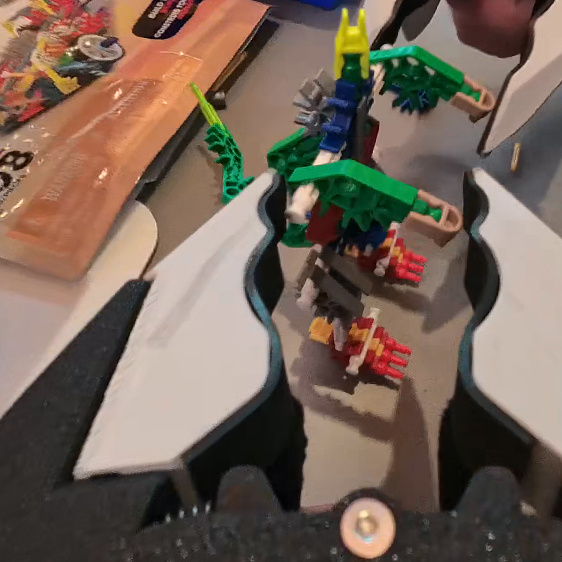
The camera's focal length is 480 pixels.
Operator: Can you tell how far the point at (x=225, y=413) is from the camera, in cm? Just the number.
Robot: 7.3
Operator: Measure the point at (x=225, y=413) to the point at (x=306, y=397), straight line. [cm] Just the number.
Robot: 16.6
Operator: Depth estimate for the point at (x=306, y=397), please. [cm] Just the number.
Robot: 23.4
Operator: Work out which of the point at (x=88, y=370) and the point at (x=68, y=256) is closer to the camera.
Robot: point at (x=88, y=370)
